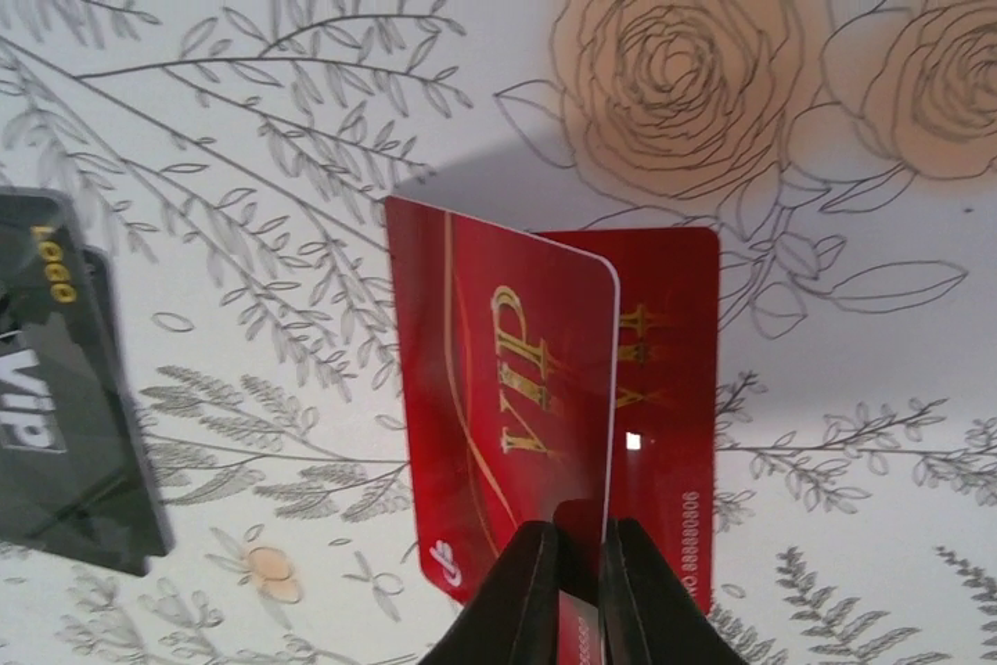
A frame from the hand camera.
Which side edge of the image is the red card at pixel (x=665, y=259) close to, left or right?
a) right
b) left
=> a
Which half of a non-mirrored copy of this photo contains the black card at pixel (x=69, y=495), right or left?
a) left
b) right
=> a
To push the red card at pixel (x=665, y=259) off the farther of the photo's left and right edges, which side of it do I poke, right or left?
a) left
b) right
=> b
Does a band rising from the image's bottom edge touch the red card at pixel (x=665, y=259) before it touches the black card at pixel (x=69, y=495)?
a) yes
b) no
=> b
